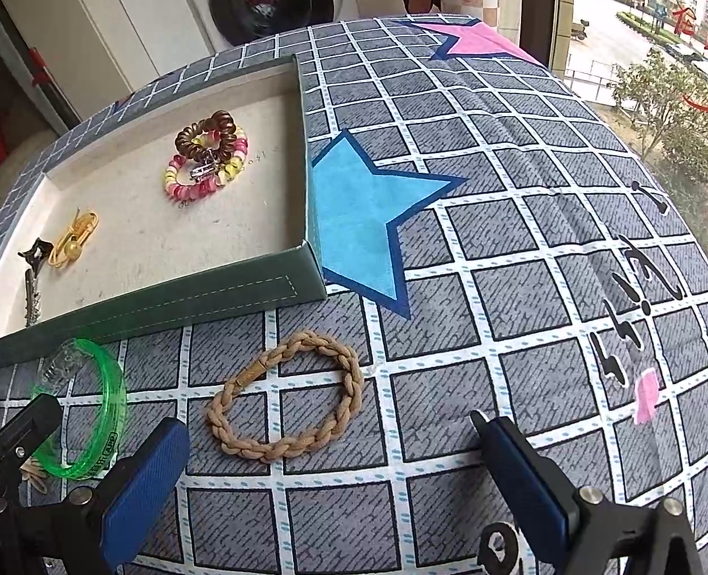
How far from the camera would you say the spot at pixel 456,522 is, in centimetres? 9.5 centimetres
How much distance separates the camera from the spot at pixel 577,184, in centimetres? 16.6 centimetres
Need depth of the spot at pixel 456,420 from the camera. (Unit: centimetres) 11.5 centimetres
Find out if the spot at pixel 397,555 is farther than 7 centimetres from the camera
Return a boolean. true
